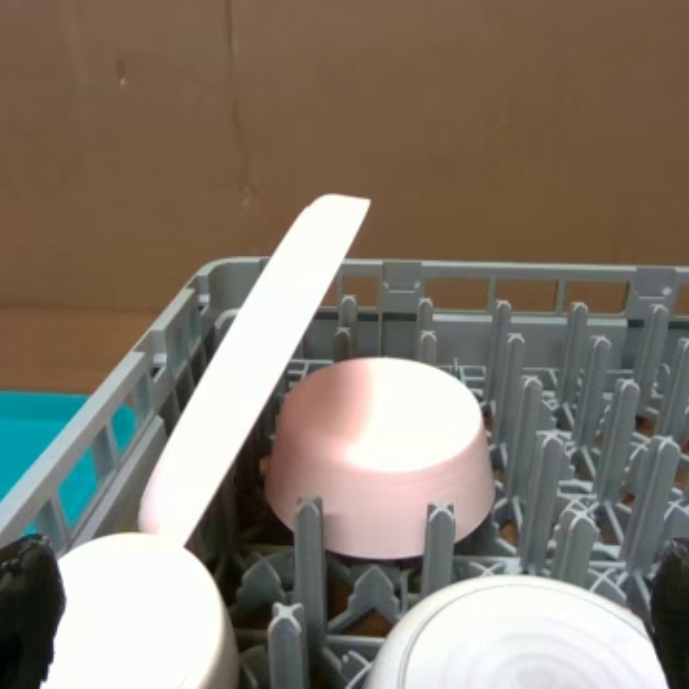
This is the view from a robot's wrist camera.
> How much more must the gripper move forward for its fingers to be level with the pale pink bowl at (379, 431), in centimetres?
16.4 cm from the fingertips.
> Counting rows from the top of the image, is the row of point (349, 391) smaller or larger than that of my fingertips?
The row number is smaller for point (349, 391).
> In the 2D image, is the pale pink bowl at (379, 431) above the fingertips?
Yes.
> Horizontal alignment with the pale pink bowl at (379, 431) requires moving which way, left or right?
Easy: right.
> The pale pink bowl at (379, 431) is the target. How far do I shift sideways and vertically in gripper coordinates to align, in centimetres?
Shift 1.0 cm to the right and 8.0 cm down.
